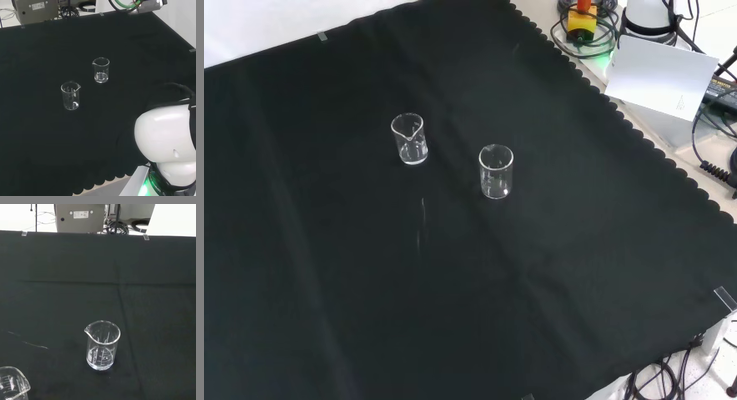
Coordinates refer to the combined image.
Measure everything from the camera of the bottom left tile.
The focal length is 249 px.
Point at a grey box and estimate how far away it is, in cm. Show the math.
Location: (78, 216)
Endpoints: (56, 218), (103, 218)
Apparent size = 103 − 56 = 47 px
Physical size ≈ 41.0 cm
Depth = focal length × physical size / apparent size = 249 × 41.0 / 47 = 217.2 cm
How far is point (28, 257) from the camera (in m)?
0.869
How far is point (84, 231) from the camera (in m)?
2.214
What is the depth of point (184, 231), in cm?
132.0
